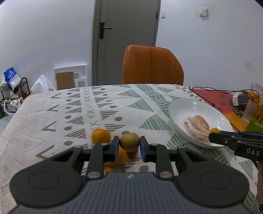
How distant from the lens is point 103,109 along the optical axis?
322 mm

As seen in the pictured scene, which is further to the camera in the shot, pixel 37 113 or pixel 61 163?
pixel 37 113

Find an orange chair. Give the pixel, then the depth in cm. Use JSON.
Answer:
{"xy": [152, 66], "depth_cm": 78.8}

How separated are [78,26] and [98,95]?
1.349 meters

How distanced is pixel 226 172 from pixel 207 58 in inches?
43.79

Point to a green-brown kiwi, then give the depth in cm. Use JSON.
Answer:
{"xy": [129, 141], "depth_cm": 13.2}

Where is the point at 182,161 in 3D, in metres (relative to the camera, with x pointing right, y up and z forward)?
(0.037, -0.036, 0.074)

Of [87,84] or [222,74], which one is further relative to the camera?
[87,84]

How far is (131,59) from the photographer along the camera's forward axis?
66.0cm

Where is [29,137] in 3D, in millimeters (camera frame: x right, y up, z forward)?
(-235, -64, 207)

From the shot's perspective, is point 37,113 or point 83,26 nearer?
point 37,113

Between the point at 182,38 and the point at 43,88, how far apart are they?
67.29 inches

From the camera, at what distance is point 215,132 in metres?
0.169

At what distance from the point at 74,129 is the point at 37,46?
5.277ft

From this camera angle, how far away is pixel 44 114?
0.933 feet

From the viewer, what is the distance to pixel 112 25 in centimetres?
128.1

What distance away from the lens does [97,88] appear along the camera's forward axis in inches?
17.68

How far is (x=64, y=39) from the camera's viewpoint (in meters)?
1.187

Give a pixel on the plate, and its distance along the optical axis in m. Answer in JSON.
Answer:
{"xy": [184, 107], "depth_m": 0.347}

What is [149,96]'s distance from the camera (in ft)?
1.390

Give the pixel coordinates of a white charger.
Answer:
[238, 98]
